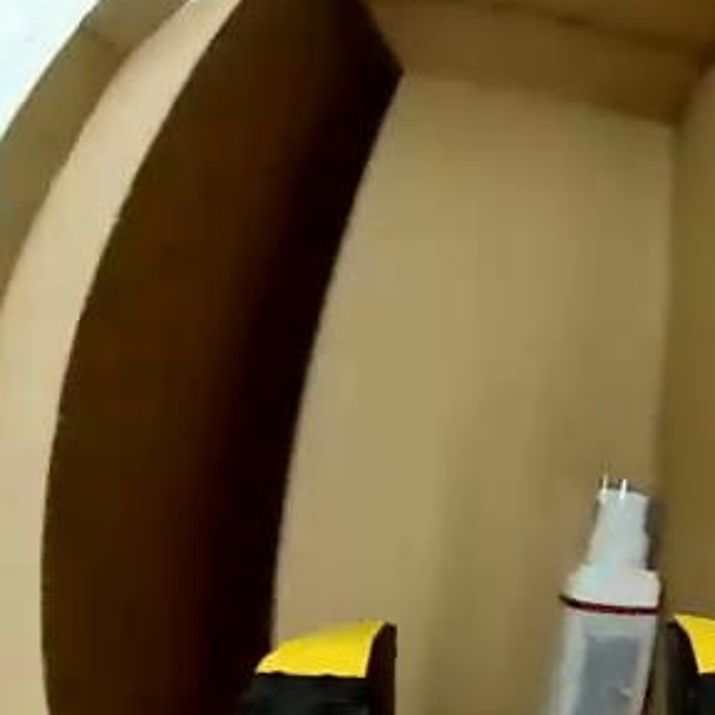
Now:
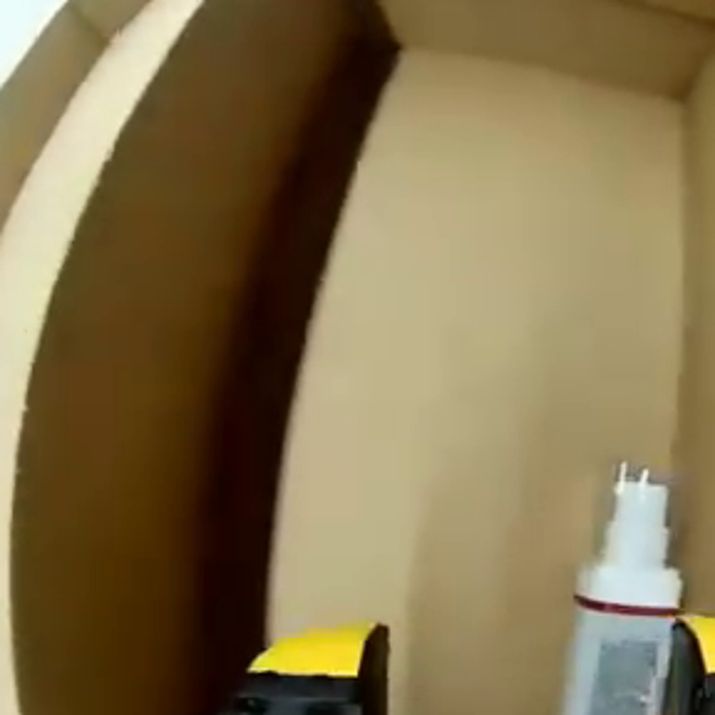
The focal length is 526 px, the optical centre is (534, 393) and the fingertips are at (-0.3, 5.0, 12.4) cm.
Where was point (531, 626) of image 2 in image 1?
[521, 624]
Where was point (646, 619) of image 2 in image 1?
[629, 618]
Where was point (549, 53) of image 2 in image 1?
[542, 77]
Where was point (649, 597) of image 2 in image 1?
[630, 597]
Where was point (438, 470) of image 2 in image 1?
[434, 475]
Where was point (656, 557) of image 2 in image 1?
[636, 560]
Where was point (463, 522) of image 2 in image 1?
[457, 524]
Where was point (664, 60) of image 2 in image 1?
[653, 85]
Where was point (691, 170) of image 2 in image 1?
[679, 191]
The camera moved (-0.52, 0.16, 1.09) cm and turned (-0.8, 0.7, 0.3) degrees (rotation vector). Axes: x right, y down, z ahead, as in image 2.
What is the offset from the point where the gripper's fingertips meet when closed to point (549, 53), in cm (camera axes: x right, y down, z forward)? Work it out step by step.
In image 1: (542, 77)
Lens distortion: too large to triangulate
Depth by eye ~ 18.0 cm
Right of the camera ~ 0.6 cm
Down from the camera ~ -13.7 cm
From the fingertips = (right, down, depth) - fingertips = (0.6, -13.7, 18.0) - (-0.3, 5.0, 12.4) = (0.9, -18.7, 5.6) cm
Between the fingers? no
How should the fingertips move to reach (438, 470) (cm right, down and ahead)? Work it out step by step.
In image 1: (434, 475)
Lens distortion: small
With the camera's turn undone = (434, 475) rotated by (0.8, -0.7, -0.3) degrees = (428, 468)
Parallax in x = 428 - 438 = -10 px
Pixels from centre = 428 - 534 = -106 px
Depth = (focal length * move right - pixels from centre * move ahead) / parallax = (526 * (-0.52) - (-106) * 1.09) / (-10) = (-273.52 - (-115.54)) / (-10) = -157.98 / (-10) = 15.8 cm
Right of the camera = (x - centre x) * depth / focal length = (438 - 534) * 15.8 / 526 = -2.9 cm
Down from the camera = (y - centre y) * depth / focal length = (470 - 393) * 15.8 / 526 = 2.3 cm
From the fingertips = (right, down, depth) - fingertips = (-2.9, 2.3, 15.8) - (-0.3, 5.0, 12.4) = (-2.6, -2.7, 3.4) cm
Between the fingers? no
